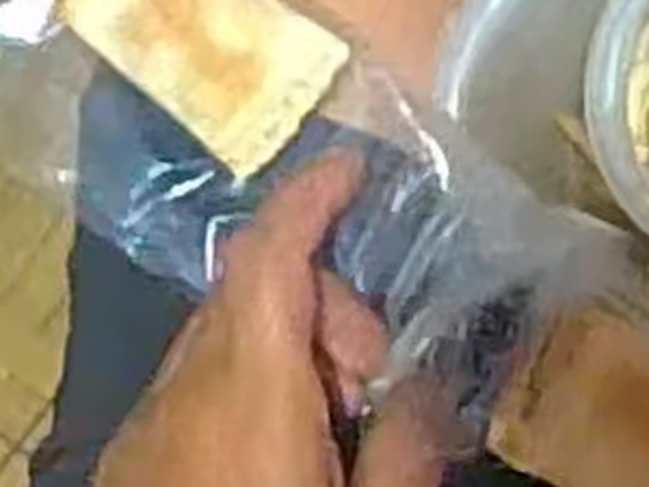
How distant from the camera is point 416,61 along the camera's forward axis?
0.467m

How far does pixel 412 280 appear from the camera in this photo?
42.6 cm

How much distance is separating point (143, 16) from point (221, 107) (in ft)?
0.125

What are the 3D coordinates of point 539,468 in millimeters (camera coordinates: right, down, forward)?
(52, 54, 374)

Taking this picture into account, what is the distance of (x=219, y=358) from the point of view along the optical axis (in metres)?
0.364

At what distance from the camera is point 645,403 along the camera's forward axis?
37.4 centimetres

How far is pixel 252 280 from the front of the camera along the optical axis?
1.206 ft

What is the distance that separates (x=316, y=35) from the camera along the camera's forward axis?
1.471 feet

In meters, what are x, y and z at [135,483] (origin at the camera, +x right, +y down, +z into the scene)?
(-0.043, 0.056, 0.368)

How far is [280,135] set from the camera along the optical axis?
444 millimetres

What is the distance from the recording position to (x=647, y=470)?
14.39 inches

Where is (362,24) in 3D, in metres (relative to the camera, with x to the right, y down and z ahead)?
(0.011, -0.064, 0.469)

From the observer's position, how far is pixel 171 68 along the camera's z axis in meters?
0.452
